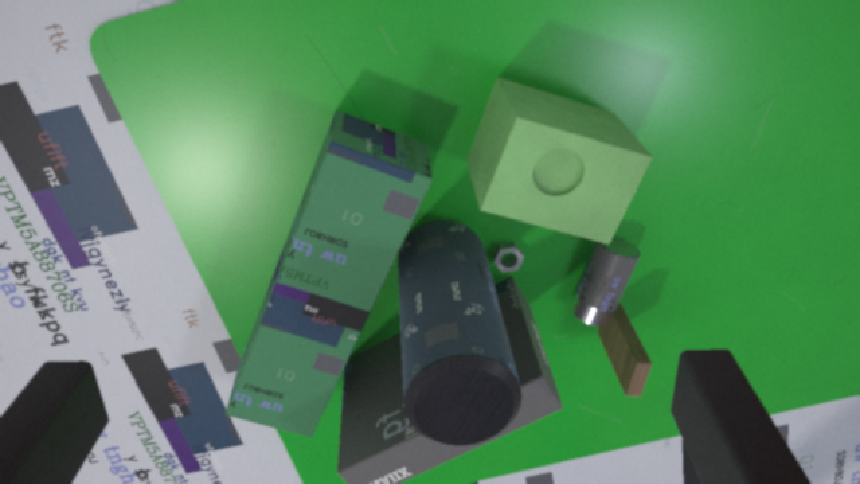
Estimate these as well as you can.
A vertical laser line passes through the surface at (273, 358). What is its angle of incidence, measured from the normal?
around 0 degrees
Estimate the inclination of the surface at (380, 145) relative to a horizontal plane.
around 90 degrees
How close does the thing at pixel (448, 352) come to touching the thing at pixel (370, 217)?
around 0.010 m
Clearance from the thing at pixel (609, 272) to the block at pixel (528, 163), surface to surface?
around 0.030 m
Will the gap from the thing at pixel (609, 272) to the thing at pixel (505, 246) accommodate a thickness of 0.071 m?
no
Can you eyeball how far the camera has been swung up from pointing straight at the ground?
around 30 degrees
